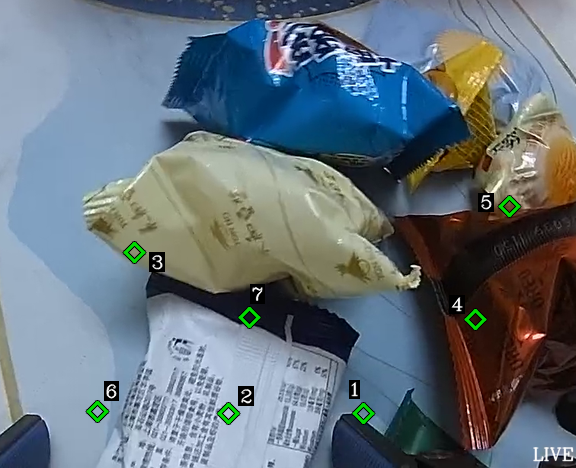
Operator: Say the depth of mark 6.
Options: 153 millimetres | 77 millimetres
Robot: 153 millimetres
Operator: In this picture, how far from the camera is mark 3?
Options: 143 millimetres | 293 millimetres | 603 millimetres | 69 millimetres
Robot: 143 millimetres
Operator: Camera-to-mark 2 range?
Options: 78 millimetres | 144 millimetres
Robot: 144 millimetres
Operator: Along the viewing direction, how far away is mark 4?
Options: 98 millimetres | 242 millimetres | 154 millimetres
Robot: 154 millimetres
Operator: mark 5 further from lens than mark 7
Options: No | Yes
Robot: Yes
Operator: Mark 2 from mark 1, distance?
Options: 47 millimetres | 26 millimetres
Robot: 47 millimetres
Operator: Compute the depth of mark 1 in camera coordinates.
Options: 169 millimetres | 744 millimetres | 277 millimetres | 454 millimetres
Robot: 169 millimetres
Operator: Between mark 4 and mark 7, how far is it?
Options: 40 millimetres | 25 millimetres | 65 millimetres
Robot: 65 millimetres
